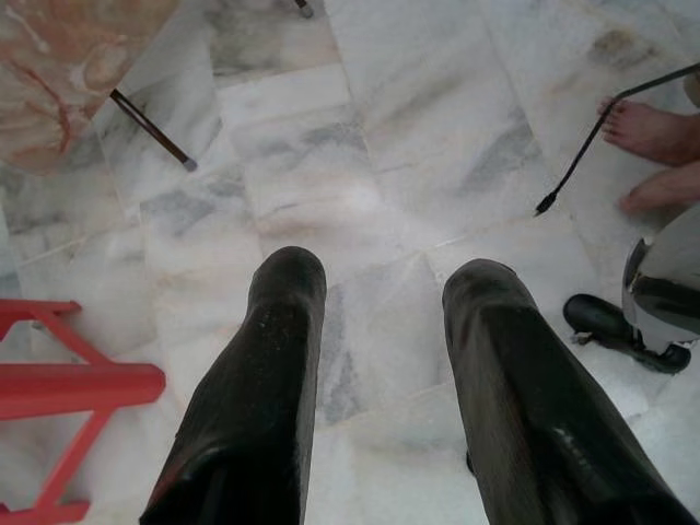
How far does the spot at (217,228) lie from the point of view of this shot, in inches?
38.5 inches
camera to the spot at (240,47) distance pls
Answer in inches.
43.4 inches
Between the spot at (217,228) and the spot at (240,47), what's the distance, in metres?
0.475 metres
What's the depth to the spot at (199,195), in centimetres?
101.3 centimetres
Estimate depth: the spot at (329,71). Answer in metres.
1.018 metres
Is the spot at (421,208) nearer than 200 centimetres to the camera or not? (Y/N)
Y
